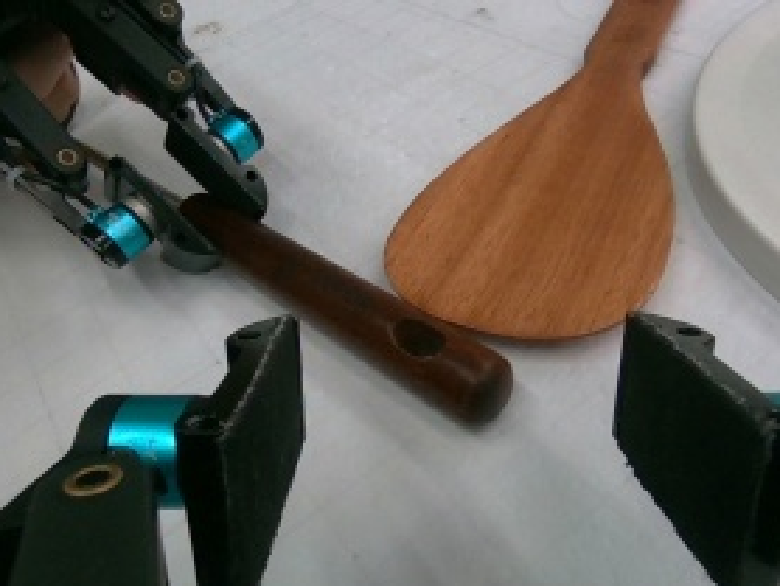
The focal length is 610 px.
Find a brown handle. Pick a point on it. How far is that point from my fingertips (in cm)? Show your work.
Where the fingertips would meet: pixel (447, 370), depth ≈ 11.2 cm
Brown handle: pixel (441, 363), depth ≈ 13.8 cm
Forward = object depth - fingertip depth = 13.8 - 11.2 = 2.6 cm
Right of the fingertips ≈ 0.1 cm
Down from the fingertips ≈ 0.0 cm
Distance = sqrt(forward^2 + right^2 + down^2) = sqrt(2.6^2 + 0.1^2 + 0.0^2) = 2.6 cm
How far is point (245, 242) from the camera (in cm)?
18.4
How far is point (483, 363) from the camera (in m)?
0.14
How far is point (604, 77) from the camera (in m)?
0.21
